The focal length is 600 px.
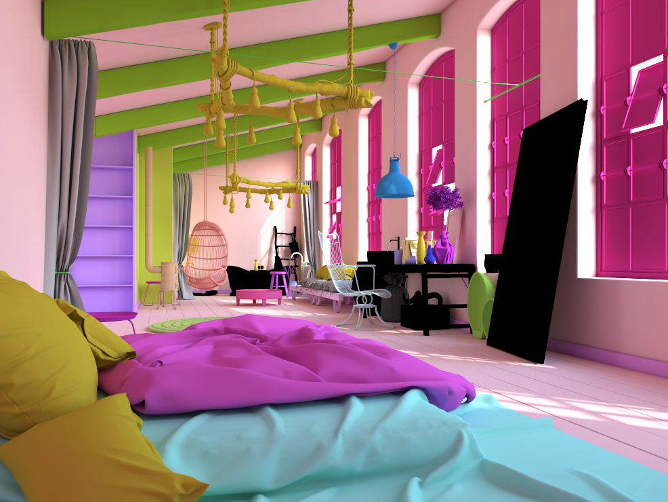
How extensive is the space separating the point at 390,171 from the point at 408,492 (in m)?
6.06

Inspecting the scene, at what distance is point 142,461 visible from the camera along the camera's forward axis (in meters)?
1.82

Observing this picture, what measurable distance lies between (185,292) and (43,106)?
28.1 ft

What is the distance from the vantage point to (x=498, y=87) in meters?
7.05

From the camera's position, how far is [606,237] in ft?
17.5

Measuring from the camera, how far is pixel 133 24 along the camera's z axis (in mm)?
5064

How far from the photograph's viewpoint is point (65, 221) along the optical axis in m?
5.08

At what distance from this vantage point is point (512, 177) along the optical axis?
22.1ft

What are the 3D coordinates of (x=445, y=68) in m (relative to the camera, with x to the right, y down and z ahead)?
(1.54, -2.51, 8.35)

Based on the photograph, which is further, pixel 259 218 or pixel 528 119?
pixel 259 218

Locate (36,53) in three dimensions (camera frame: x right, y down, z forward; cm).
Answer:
(-229, -152, 464)

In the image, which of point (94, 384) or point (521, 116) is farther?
point (521, 116)

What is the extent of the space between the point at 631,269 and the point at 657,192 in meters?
0.67

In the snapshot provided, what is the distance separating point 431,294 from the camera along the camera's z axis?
7.72m

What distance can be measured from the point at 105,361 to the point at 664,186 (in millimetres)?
4228

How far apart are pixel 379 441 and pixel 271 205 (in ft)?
31.2

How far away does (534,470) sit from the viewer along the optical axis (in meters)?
2.44

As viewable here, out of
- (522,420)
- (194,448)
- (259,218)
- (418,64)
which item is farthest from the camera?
(259,218)

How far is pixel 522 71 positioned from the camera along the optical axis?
21.6ft

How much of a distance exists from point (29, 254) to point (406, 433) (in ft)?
10.7

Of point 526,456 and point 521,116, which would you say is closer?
point 526,456

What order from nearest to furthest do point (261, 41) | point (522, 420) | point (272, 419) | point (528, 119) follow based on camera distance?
point (272, 419) < point (522, 420) < point (528, 119) < point (261, 41)

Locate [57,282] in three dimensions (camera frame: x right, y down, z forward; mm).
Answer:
(-2330, 265, 5043)
